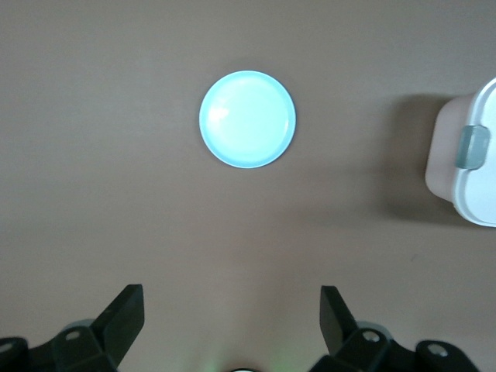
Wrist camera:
The real-world width of the blue plate is close to 18.6 centimeters.
By my estimate, the blue plate is 58.9 centimeters from the camera.
